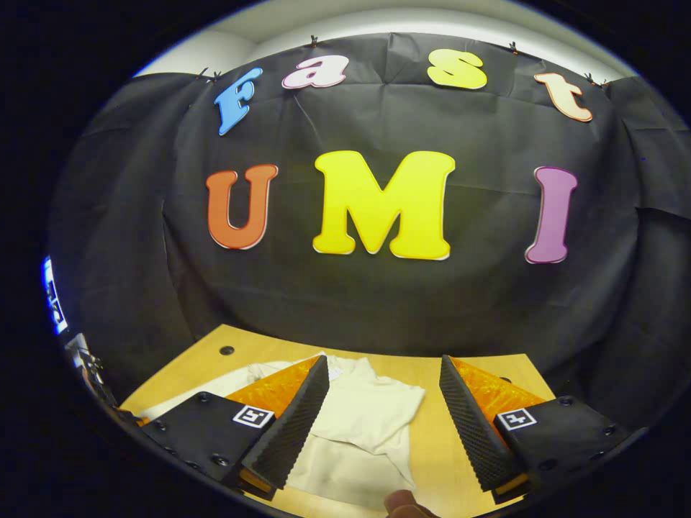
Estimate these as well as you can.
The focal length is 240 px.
What's the range from the camera to the spot at (499,288)? Answer in a sentence.
Answer: From the viewpoint of this photo, the spot at (499,288) is 550 millimetres away.
Can you tell how far the spot at (274,383) is from the camera? Answer in a sentence.
Answer: From the lens, the spot at (274,383) is about 105 millimetres away.
Tell me how far it is between the spot at (208,309) and the spot at (274,383). Answer in a sentence.
Answer: In the real scene, the spot at (208,309) and the spot at (274,383) are separated by 961 millimetres, point to point.
From where this photo was taken, how far away is the spot at (331,311)? Answer in a sentence.
Answer: The range from the camera to the spot at (331,311) is 701 millimetres.
dist the spot at (414,416) to the spot at (499,288)? Answer in a sentence.
Answer: Going straight from the spot at (414,416) to the spot at (499,288) covers 459 millimetres.
Give me the depth of the spot at (414,416). Answer in a sentence.
Answer: Relative to the camera, the spot at (414,416) sits at a depth of 396 millimetres.
